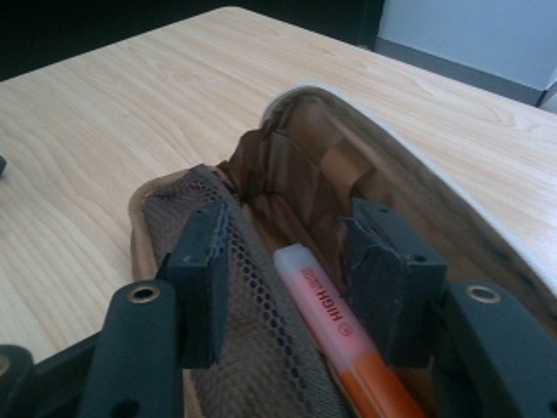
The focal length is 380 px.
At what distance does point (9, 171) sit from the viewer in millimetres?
315

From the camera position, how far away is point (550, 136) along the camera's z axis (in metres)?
0.348

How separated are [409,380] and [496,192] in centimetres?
18.4

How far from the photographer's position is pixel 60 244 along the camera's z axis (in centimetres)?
25.8

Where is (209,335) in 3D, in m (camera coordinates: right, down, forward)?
(-0.014, 0.025, 0.075)

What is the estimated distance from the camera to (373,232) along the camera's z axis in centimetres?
8.7

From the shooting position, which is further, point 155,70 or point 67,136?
point 155,70

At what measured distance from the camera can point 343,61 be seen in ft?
1.507

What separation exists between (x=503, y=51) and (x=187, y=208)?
5.665ft

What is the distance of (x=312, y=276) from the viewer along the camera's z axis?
0.222 metres

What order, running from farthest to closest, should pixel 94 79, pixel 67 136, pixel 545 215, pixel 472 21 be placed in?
pixel 472 21 > pixel 94 79 > pixel 67 136 > pixel 545 215

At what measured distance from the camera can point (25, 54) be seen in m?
0.492

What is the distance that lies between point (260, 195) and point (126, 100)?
0.229m

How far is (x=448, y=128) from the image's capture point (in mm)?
359

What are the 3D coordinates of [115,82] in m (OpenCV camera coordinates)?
(-0.189, -0.147, 0.427)

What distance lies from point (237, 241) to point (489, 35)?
1732 mm

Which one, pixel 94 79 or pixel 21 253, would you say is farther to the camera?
pixel 94 79
